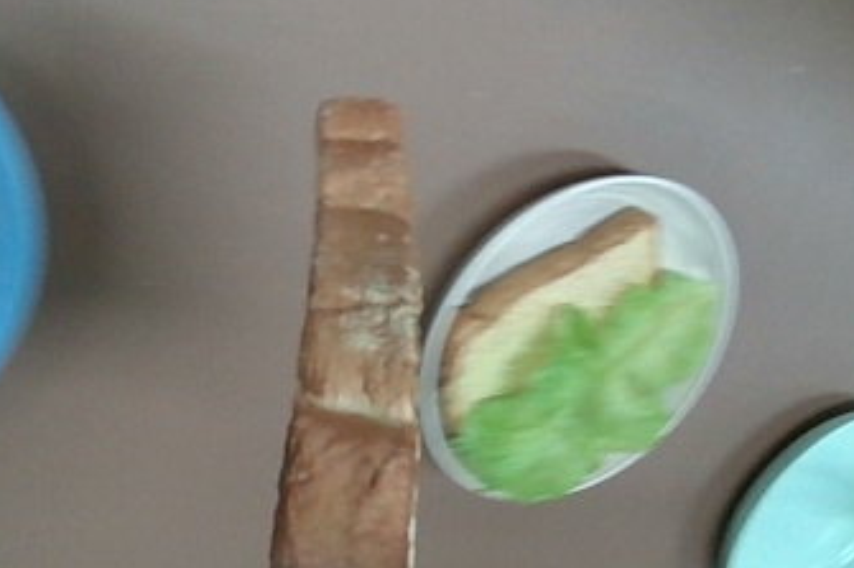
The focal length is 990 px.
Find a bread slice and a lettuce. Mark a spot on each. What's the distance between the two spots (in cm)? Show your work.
Bread slice: pixel (585, 273), depth: about 51.7 cm
Lettuce: pixel (585, 401), depth: about 54.8 cm
Difference across the image: about 6.9 cm
Depth difference = 54.8 - 51.7 = 3.1 cm
Straight-line distance = sqrt(difference across the image^2 + depth difference^2) = sqrt(6.9^2 + 3.1^2) = 7.6 cm
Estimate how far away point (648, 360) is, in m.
0.559
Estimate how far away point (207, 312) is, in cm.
45.6
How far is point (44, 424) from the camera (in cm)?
44.4
